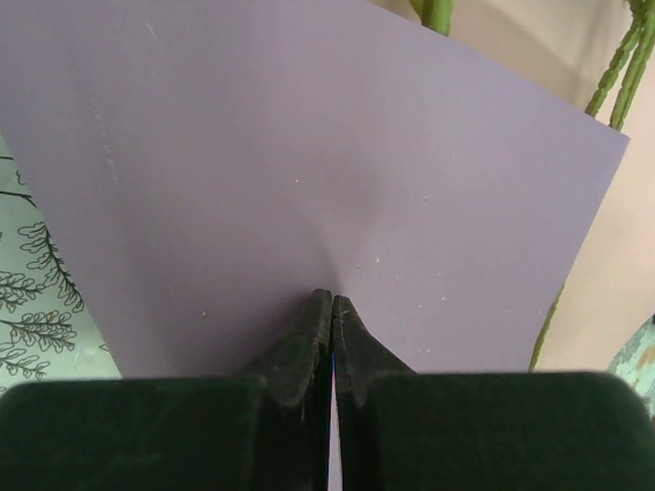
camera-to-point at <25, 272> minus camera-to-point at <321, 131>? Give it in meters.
-0.026 meters
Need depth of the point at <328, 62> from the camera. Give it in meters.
0.129 meters
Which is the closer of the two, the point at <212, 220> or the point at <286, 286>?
the point at <212, 220>
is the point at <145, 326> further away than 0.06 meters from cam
yes
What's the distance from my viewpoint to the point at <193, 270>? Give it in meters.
0.128 meters
